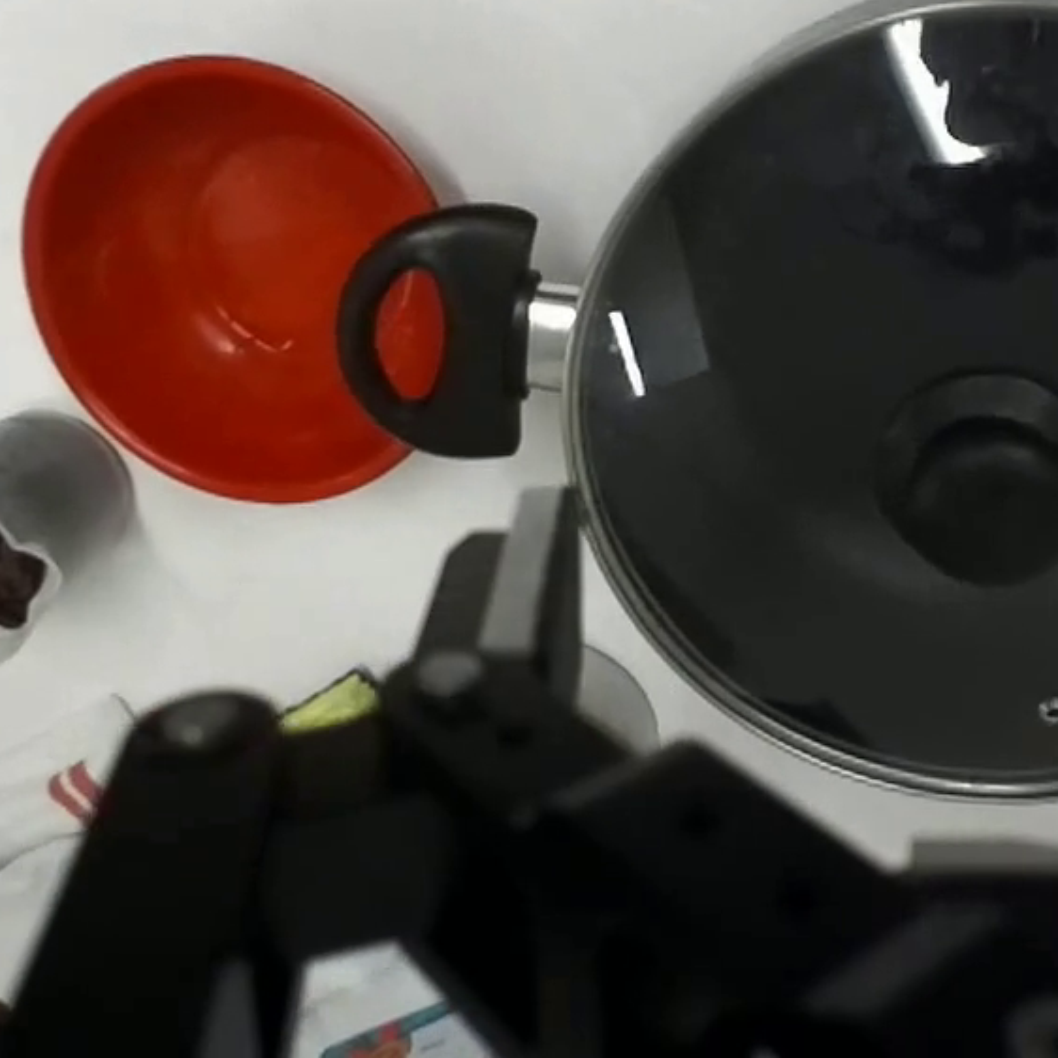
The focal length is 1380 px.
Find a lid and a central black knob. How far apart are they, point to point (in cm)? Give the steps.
Lid: pixel (1021, 336), depth ≈ 37.4 cm
Central black knob: pixel (987, 452), depth ≈ 35.3 cm
Offset across the image ≈ 3.4 cm
Depth offset = 37.4 - 35.3 = 2.1 cm
Straight-line distance = √(offset across the image² + depth offset²) = √(3.4² + 2.1²) = 4.0 cm
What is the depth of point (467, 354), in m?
0.421
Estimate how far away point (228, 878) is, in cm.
9.2
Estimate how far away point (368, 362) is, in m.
0.422
